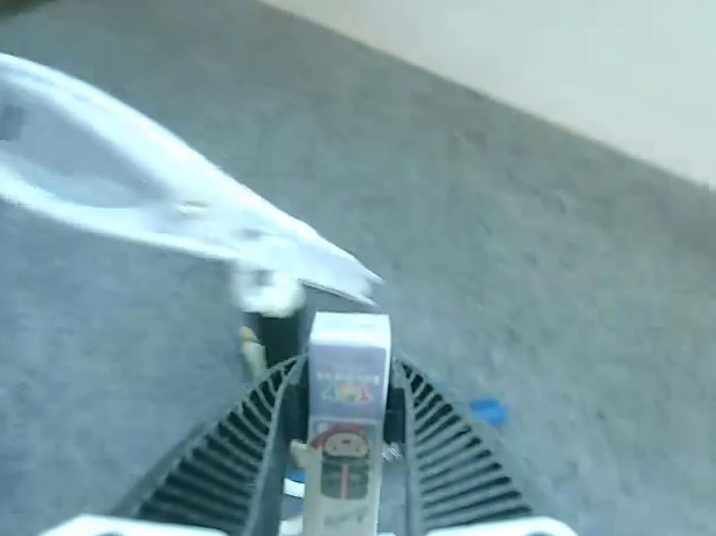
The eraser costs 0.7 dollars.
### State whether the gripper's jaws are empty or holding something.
Holding something

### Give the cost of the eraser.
0.7 dollars

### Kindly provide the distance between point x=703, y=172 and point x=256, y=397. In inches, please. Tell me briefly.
roughly 17.5 inches

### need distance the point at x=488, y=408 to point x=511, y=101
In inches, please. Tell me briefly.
Close to 12.3 inches.

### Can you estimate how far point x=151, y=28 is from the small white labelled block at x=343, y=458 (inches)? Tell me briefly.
Somewhere around 23.0 inches.

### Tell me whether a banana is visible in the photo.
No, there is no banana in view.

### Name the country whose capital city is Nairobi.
Nairobi is the capital of Kenya.

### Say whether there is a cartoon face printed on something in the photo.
Yes, there is.

